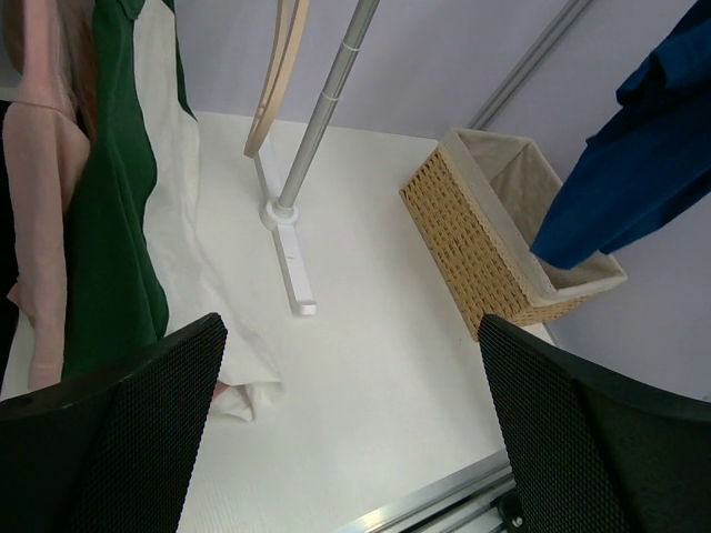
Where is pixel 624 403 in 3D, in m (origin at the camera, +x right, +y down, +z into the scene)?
(0.046, 0.023, 0.073)

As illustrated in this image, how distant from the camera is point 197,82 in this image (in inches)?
28.49

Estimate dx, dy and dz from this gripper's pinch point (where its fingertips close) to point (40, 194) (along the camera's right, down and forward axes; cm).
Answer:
(-15.6, -5.7, 6.4)

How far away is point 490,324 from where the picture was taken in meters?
0.14

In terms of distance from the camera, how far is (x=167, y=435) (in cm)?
10.6

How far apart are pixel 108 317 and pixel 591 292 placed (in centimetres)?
72.4

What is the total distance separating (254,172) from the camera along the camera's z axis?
2.464 ft

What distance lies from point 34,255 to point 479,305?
66.1 cm

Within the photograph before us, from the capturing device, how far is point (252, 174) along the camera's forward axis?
0.74m

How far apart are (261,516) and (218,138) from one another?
23.34 inches

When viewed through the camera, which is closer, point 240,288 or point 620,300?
point 240,288

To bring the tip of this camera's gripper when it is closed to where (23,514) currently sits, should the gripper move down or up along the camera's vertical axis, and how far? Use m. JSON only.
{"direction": "down", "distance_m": 0.018}

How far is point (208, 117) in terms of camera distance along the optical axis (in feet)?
2.53

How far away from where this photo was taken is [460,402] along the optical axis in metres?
0.69

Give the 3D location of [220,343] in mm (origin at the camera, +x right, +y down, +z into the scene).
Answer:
(-47, 25, 148)

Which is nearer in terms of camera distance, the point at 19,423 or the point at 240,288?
the point at 19,423

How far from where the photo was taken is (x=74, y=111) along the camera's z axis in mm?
216

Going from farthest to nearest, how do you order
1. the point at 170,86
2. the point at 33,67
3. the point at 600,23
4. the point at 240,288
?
the point at 600,23 → the point at 240,288 → the point at 170,86 → the point at 33,67

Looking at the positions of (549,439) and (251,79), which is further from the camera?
(251,79)

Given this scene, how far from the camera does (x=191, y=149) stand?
2.019 feet

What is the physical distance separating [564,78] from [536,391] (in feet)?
3.23

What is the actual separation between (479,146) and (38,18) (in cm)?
77.0

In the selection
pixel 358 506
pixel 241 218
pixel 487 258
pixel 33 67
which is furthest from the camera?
pixel 487 258

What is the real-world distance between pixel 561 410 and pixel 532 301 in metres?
0.62

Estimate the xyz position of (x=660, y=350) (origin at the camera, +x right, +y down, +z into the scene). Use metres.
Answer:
(0.554, 0.146, 0.782)

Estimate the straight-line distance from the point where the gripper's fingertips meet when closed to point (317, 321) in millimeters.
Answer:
504

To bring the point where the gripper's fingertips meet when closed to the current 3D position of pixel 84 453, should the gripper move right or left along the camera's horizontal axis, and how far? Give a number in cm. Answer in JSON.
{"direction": "left", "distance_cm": 4.6}
